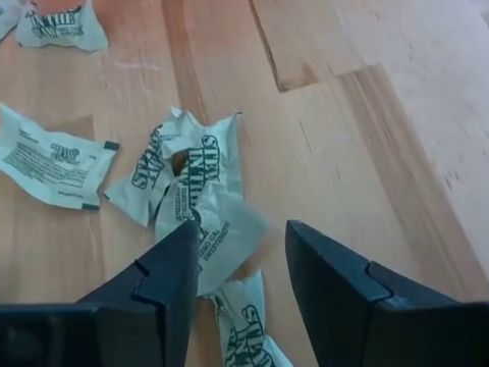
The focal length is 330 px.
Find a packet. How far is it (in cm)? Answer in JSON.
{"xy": [55, 162], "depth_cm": 14.8}
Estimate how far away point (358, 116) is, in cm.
13.2
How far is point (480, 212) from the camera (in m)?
0.111
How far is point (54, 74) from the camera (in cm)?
17.5
